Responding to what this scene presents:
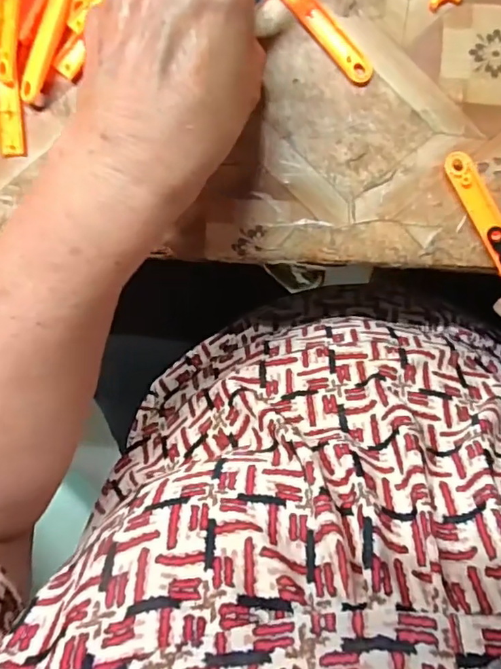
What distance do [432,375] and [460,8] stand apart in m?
0.211

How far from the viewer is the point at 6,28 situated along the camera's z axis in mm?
293

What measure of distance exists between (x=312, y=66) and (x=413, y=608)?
0.886 ft

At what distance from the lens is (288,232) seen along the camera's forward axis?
30.3 cm

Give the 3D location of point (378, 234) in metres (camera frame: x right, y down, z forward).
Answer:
(0.075, -0.059, 0.297)

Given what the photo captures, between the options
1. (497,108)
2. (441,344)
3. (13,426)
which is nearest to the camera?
(13,426)

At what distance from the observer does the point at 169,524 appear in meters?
0.209

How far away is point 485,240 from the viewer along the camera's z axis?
0.923 ft

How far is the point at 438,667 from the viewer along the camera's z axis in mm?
161

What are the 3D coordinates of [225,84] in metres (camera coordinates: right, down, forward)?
(-0.010, -0.106, 0.216)

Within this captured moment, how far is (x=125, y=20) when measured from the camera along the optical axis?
21.3cm

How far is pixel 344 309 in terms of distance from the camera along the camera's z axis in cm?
39.7

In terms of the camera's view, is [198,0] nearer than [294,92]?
Yes

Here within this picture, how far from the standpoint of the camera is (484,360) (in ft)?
1.048

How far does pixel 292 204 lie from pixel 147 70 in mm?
117

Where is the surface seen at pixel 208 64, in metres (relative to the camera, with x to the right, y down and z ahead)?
(-0.017, -0.111, 0.208)

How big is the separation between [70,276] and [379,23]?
0.727ft

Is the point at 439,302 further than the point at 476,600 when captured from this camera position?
Yes

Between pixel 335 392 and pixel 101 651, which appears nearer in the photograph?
pixel 101 651

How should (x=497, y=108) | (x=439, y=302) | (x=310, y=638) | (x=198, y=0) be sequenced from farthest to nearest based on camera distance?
1. (x=439, y=302)
2. (x=497, y=108)
3. (x=198, y=0)
4. (x=310, y=638)

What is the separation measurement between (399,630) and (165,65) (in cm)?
21.9

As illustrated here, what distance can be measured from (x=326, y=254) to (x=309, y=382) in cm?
7.5

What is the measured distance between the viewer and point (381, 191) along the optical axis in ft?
0.962
